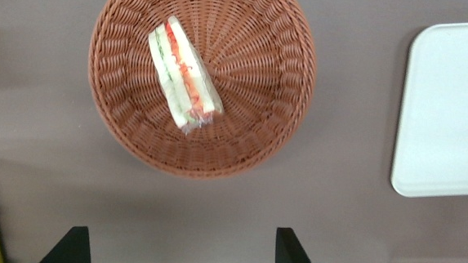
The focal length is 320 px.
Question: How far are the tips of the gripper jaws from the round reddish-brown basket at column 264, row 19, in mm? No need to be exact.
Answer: I estimate 340 mm.

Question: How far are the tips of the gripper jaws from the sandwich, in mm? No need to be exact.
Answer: I estimate 234 mm.

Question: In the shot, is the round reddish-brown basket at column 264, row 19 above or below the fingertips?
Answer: In the shot, the round reddish-brown basket at column 264, row 19 is above the fingertips.

